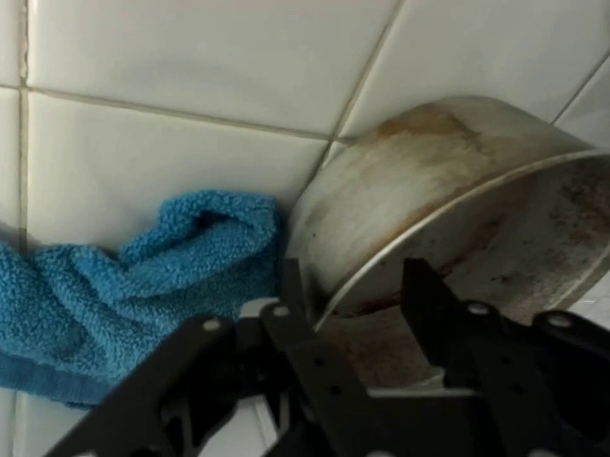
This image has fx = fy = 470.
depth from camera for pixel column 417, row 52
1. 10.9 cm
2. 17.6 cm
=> 2. 17.6 cm
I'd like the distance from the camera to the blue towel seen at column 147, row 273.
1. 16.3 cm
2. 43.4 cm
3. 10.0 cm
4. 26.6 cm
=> 1. 16.3 cm
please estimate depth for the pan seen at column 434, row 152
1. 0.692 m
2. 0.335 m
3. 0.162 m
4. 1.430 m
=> 3. 0.162 m
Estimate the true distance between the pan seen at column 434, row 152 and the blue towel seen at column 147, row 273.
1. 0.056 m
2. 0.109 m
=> 2. 0.109 m
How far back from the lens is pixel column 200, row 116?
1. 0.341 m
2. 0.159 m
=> 2. 0.159 m
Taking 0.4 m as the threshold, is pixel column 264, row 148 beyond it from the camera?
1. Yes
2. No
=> 2. No
